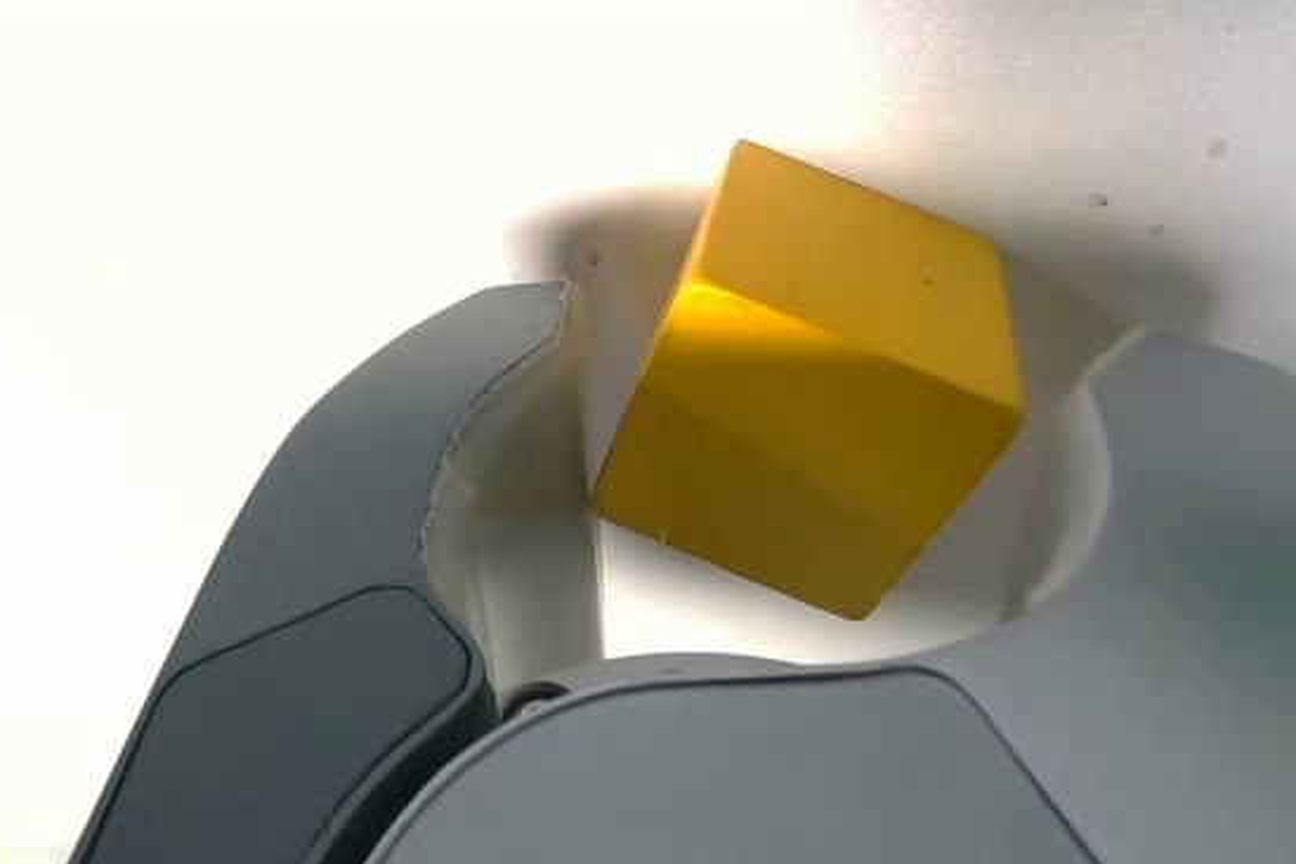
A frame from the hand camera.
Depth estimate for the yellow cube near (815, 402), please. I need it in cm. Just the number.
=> 10.1
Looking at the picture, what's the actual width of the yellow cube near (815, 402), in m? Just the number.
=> 0.039
